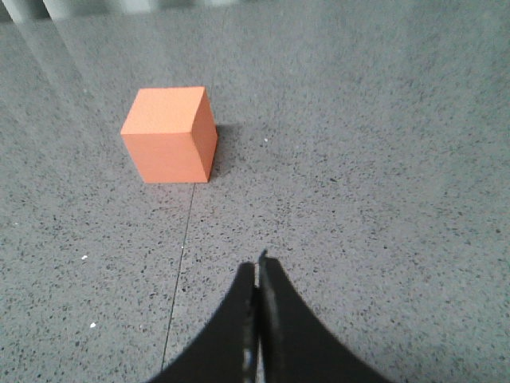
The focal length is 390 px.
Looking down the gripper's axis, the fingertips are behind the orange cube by 20.9 centimeters.
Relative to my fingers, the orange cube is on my left.
